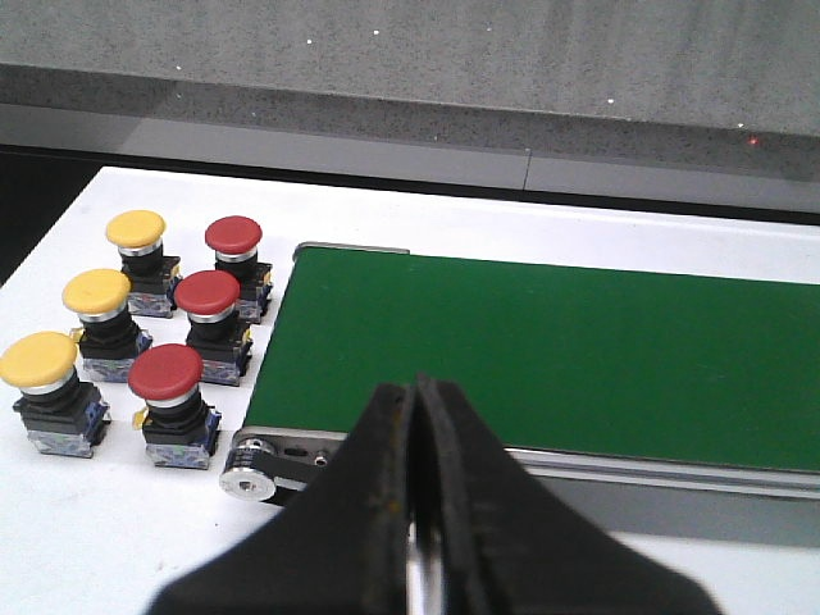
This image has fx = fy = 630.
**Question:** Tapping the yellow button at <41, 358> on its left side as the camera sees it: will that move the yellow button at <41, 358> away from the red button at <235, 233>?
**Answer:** No.

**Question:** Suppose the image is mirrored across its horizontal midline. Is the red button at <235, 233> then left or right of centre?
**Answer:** Left.

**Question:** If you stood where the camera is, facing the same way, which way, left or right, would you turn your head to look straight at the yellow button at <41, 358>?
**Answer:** Left.

